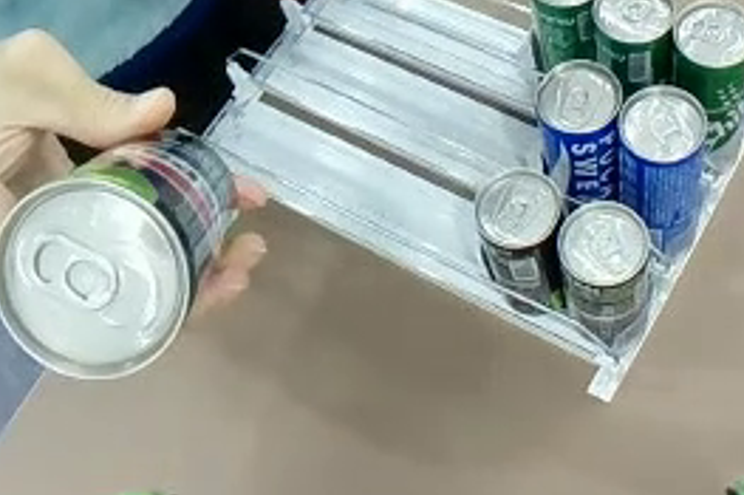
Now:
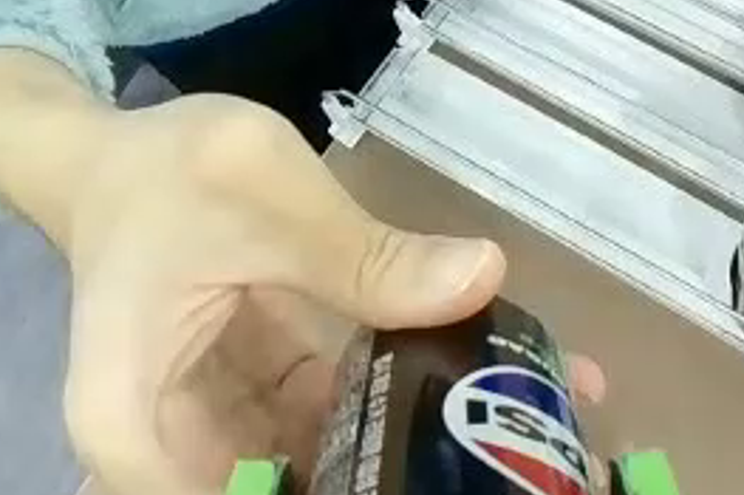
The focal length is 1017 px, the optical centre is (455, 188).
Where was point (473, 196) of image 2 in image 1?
[290, 214]
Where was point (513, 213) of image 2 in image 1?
[321, 224]
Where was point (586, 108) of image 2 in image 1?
[382, 138]
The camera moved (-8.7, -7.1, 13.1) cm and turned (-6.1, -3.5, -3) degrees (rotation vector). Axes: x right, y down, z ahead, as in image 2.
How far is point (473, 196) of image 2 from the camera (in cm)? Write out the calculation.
In image 1: (290, 214)
Lens distortion: small
Without the rotation = (290, 214) rotated by (6.1, 3.5, 3) degrees = (355, 99)
Shift in x = 355 − 473 = -118 px
Pixels from centre = 355 − 455 = -100 px
Depth = (focal length × move right − pixels from centre × move ahead) ÷ shift = (1017 × (-8.7) − (-100) × 13.1) ÷ (-118) = (-8847.9 − (-1310)) ÷ (-118) = -7537.9 ÷ (-118) = 63.9 cm
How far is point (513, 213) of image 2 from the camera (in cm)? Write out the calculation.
In image 1: (321, 224)
Lens distortion: small
Without the rotation = (321, 224) rotated by (6.1, 3.5, 3) degrees = (385, 110)
Shift in x = 385 − 513 = -128 px
Pixels from centre = 385 − 455 = -70 px
Depth = (focal length × move right − pixels from centre × move ahead) ÷ shift = (1017 × (-8.7) − (-70) × 13.1) ÷ (-128) = (-8847.9 − (-917)) ÷ (-128) = -7930.9 ÷ (-128) = 62.0 cm
